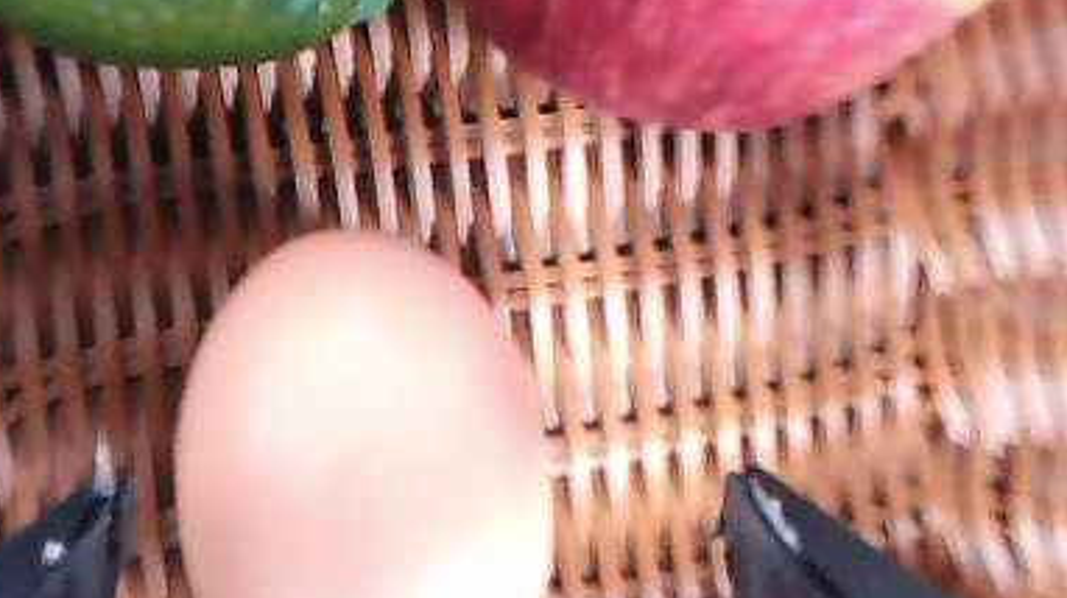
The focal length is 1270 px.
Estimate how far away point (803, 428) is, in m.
0.178
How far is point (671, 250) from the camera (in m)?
0.177
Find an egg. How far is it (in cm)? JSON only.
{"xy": [364, 507], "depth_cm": 13.4}
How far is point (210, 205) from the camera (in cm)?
17.4
